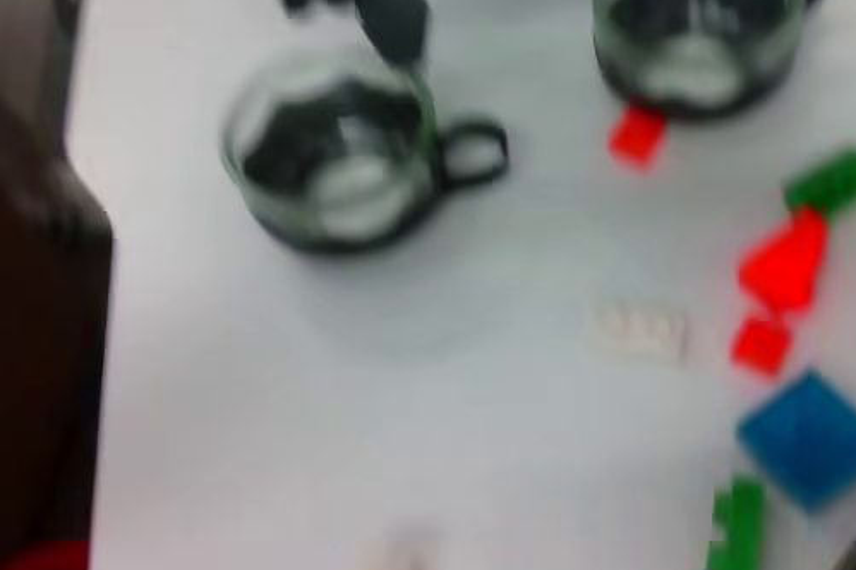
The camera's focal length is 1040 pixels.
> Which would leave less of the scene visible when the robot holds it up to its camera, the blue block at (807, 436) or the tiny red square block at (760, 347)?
the blue block
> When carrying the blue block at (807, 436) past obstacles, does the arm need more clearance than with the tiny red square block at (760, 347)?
yes
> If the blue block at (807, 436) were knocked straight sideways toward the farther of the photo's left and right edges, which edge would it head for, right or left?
left
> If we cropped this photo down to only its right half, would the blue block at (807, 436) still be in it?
yes
